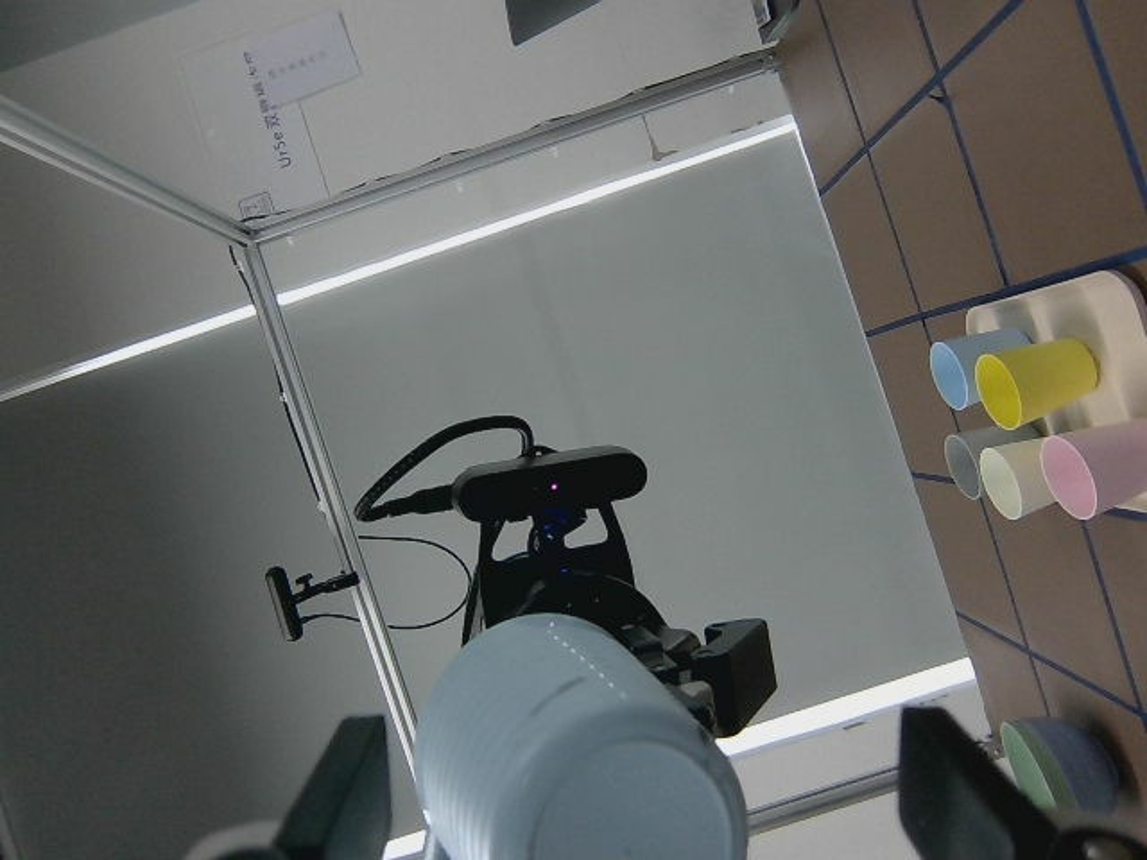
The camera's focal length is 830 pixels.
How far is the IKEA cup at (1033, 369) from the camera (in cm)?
79.4
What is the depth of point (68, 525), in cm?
256.7
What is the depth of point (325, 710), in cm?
255.1
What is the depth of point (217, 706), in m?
2.560
